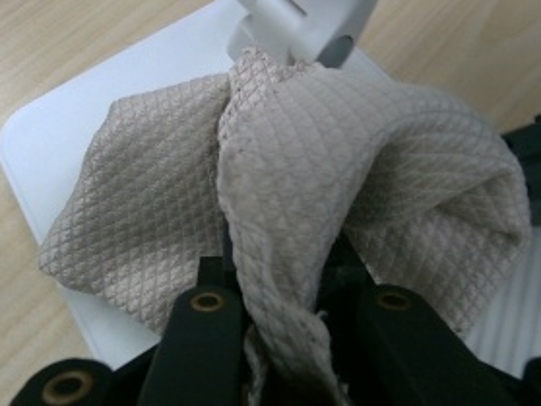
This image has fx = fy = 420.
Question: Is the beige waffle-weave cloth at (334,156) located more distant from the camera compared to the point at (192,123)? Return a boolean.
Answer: false

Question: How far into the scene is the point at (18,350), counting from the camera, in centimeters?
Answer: 12.1 centimetres

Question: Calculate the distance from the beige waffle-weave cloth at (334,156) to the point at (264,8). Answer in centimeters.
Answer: 6.3 centimetres

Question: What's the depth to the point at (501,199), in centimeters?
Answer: 8.3 centimetres

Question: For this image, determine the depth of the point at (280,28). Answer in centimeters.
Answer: 9.9 centimetres

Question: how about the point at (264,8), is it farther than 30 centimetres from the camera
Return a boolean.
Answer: false

